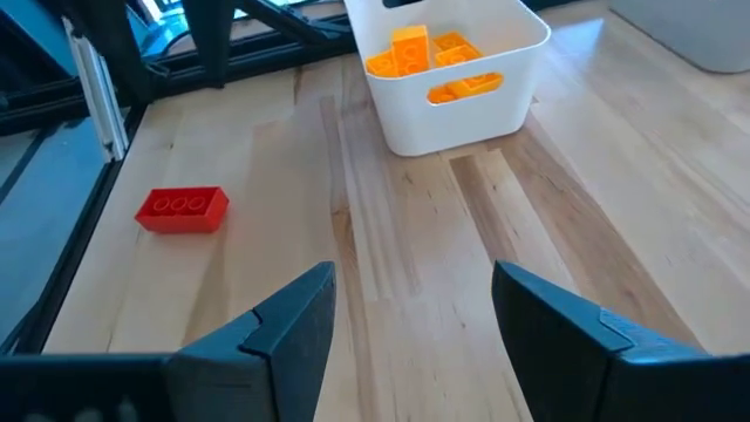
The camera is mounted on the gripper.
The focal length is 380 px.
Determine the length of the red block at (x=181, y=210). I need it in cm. 7 centimetres.
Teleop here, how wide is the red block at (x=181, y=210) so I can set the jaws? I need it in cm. 4 centimetres.
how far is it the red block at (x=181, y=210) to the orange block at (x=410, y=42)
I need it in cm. 24 centimetres.
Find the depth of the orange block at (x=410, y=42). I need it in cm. 33 centimetres.
